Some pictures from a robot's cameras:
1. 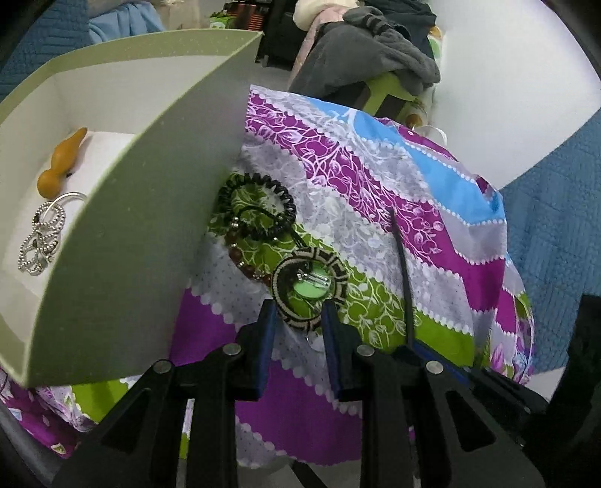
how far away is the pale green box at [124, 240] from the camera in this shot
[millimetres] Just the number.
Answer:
46
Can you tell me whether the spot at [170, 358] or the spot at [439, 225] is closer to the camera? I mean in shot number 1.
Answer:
spot at [170, 358]
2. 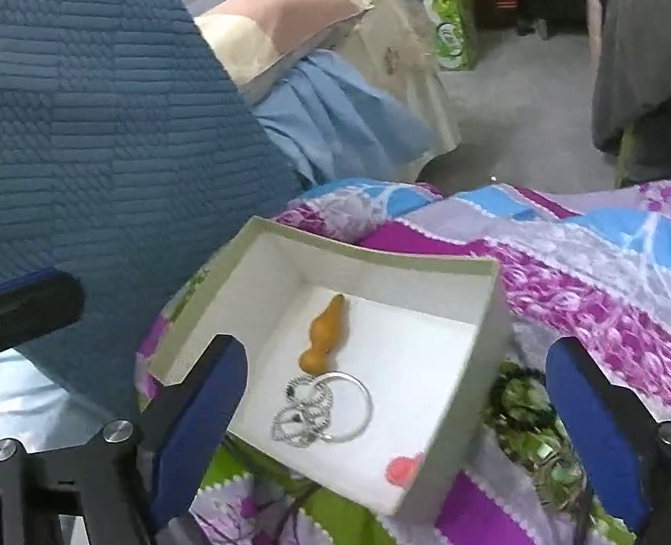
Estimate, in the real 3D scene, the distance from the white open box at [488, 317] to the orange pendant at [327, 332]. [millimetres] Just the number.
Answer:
185
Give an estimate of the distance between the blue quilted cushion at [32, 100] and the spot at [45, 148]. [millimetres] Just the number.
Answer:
43
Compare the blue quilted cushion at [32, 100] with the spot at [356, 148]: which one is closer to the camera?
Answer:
blue quilted cushion at [32, 100]
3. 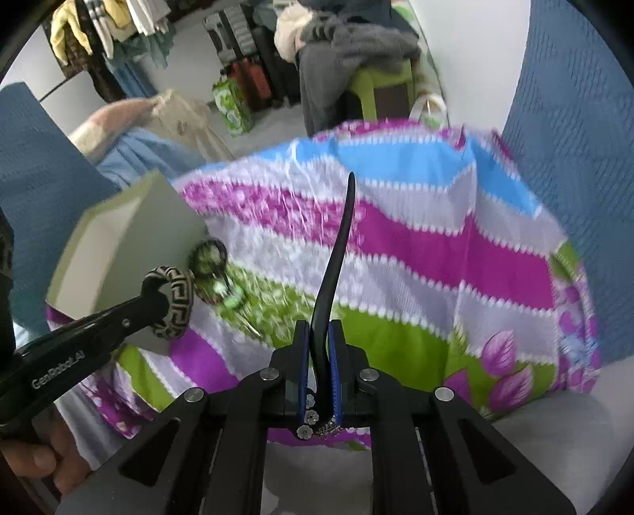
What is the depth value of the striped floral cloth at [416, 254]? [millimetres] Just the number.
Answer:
219
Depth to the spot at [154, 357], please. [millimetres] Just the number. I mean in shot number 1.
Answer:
86
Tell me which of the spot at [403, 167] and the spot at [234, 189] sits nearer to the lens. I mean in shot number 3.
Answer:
spot at [403, 167]
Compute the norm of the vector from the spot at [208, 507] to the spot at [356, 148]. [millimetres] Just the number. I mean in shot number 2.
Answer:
513
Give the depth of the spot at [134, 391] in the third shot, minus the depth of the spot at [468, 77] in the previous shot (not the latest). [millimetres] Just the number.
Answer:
-1127
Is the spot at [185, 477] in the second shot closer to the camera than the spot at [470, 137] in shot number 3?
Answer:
yes
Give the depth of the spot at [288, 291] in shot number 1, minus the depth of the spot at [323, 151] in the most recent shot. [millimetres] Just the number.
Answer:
-149
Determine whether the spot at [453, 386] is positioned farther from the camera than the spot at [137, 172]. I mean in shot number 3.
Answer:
no
